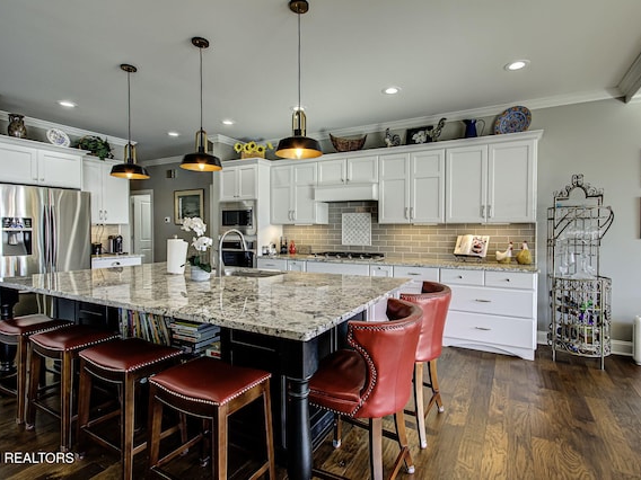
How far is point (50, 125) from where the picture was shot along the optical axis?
192 inches

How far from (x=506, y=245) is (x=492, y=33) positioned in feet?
7.75

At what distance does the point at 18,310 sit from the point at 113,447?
3.38 meters

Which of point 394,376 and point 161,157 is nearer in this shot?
point 394,376

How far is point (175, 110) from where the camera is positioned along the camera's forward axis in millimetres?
4298

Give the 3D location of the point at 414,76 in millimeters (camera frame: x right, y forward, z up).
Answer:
(885, 3227, 1535)

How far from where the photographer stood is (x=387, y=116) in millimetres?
4366

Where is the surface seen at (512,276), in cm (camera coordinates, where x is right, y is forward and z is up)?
(192, 340, -37)

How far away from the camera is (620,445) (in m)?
1.99

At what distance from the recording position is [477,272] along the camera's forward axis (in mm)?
3570

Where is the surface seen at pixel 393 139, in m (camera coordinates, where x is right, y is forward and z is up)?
(0.95, 4.48, 1.31)

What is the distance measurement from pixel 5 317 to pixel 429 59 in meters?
3.99

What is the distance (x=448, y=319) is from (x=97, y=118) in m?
5.01

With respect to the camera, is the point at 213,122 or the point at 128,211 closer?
the point at 213,122

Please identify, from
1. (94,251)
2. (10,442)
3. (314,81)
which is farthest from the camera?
(94,251)

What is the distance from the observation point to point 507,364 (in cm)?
326

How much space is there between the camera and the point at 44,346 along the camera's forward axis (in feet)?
6.79

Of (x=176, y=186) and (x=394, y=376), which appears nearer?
(x=394, y=376)

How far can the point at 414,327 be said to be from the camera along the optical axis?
1434 mm

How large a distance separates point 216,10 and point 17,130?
139 inches

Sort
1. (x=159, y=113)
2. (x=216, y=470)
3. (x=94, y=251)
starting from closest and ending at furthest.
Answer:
(x=216, y=470) < (x=159, y=113) < (x=94, y=251)

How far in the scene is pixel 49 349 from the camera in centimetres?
205

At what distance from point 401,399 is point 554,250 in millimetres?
3195
